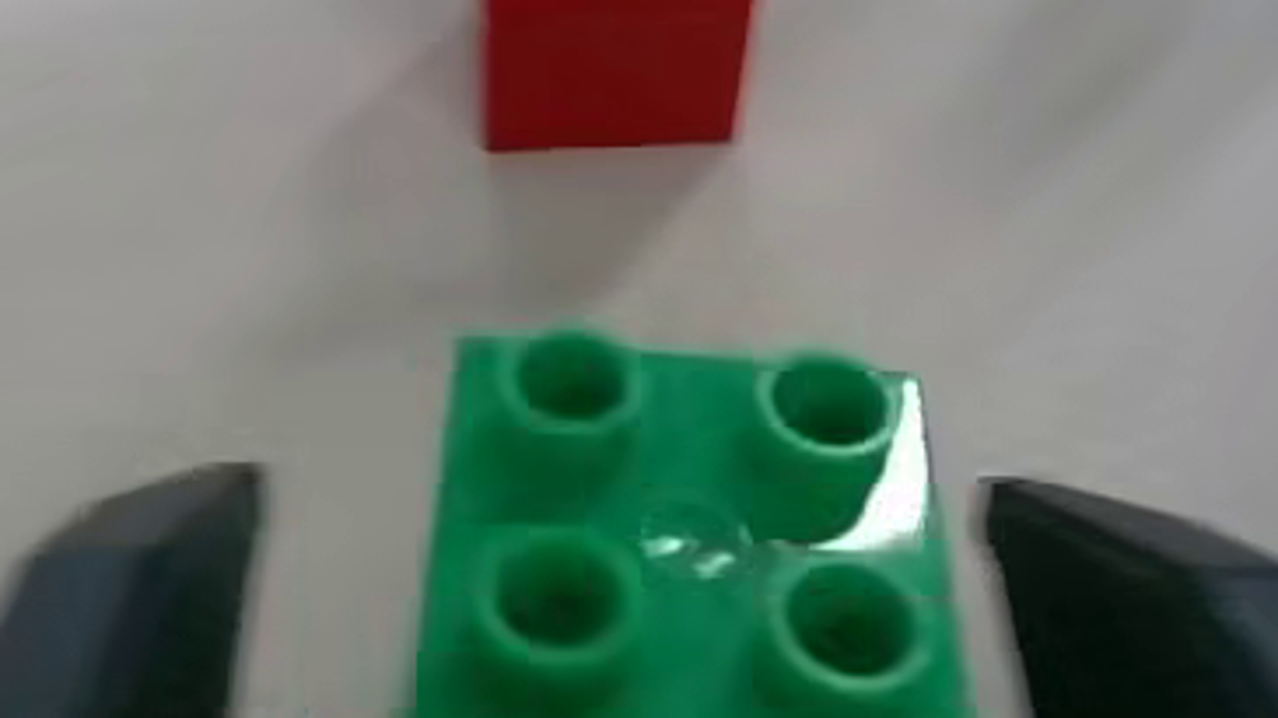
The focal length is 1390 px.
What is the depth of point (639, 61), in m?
0.162
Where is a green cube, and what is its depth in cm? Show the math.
Pixel: (688, 656)
Endpoints: (417, 653), (971, 705)
Span in pixels = sqrt((971 - 417)^2 + (705 - 653)^2) = 556 px
Real span: about 3.2 cm
Distance from the camera = focal length * real span / span in pixels = 1390 * 3.2 / 556 = 8.0 cm
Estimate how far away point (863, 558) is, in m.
0.081
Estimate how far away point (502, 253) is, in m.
0.159
